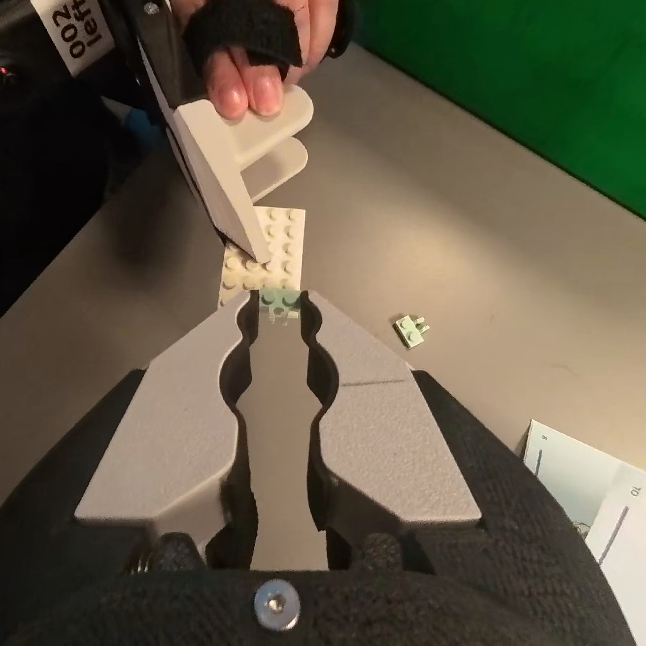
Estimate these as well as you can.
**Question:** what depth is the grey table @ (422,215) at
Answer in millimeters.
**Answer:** roughly 240 mm

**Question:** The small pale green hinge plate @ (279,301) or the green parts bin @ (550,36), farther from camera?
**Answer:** the green parts bin

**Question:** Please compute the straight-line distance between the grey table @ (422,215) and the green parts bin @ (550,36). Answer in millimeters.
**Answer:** roughly 93 mm

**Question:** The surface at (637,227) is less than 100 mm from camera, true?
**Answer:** no

